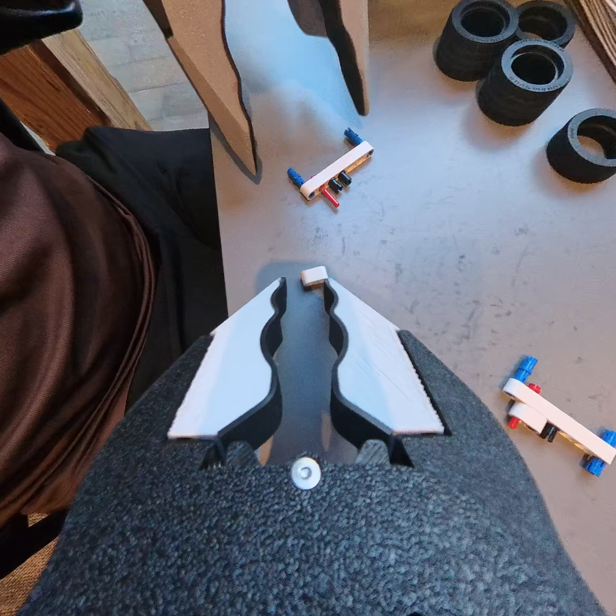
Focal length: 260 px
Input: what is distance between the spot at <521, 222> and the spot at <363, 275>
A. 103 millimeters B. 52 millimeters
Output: A. 103 millimeters
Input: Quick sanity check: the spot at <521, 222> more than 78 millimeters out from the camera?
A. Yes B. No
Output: A. Yes
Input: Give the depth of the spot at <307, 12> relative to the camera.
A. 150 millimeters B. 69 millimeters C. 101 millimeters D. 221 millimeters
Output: A. 150 millimeters
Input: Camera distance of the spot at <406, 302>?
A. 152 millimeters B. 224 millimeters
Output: A. 152 millimeters
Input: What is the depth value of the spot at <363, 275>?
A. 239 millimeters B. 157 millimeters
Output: B. 157 millimeters
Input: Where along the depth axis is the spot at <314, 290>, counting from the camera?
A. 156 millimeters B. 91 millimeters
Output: A. 156 millimeters
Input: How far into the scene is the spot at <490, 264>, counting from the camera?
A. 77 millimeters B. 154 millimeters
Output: B. 154 millimeters
